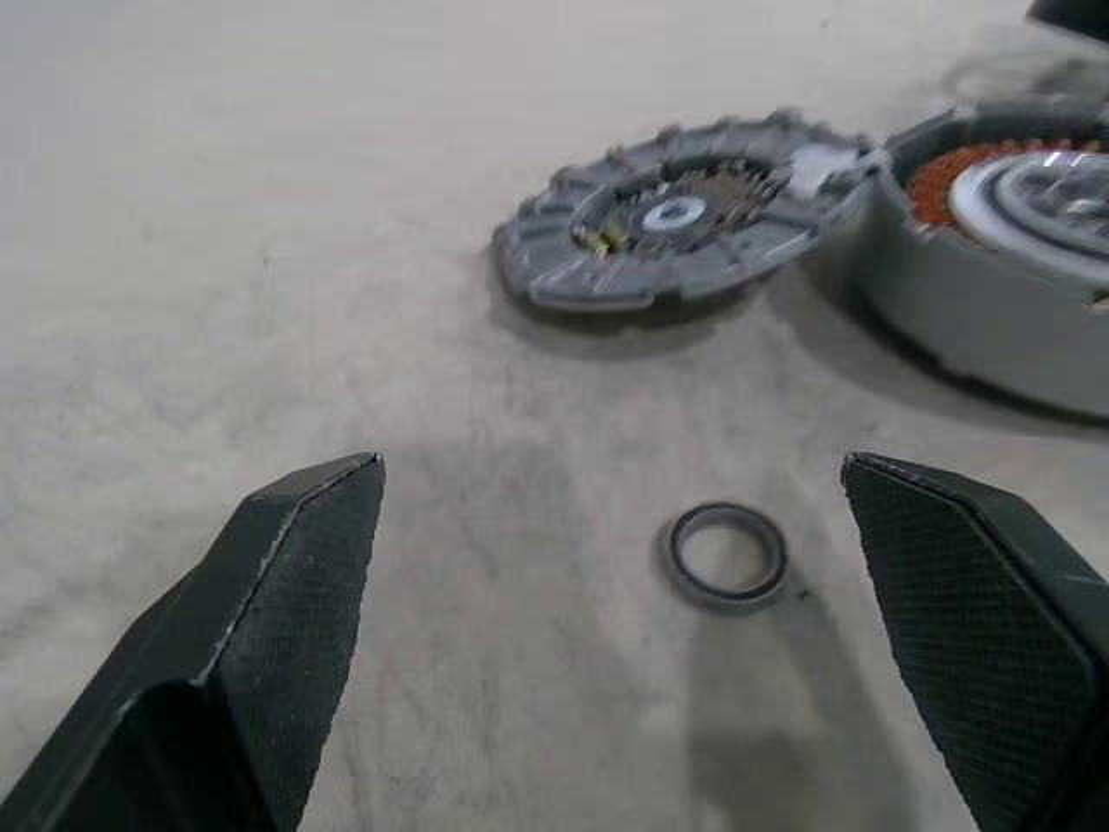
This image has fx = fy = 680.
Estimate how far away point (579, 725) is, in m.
0.098
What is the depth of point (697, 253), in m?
0.143
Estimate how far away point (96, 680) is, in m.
0.057
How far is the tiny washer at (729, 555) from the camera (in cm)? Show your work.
True span ≈ 1.9 cm
Endpoints: (668, 545), (784, 564)
Span in the image = √((784 - 668)² + (564 - 545)²) = 118 px
Depth = focal length × true span / span in the image = 680 × 1.9 / 118 = 10.9 cm
